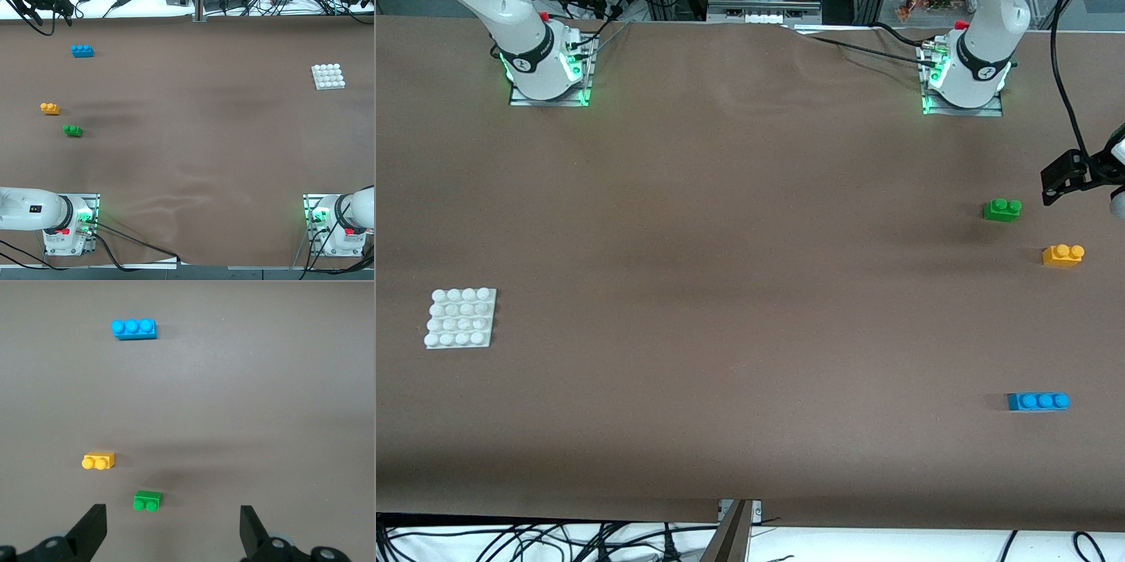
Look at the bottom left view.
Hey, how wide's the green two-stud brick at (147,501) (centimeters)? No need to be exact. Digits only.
7
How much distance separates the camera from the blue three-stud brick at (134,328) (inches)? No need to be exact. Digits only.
20
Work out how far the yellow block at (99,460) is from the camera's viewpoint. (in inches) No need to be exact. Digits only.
21
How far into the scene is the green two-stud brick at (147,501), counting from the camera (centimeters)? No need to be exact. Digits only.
56
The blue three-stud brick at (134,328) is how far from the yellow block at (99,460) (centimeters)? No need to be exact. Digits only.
32
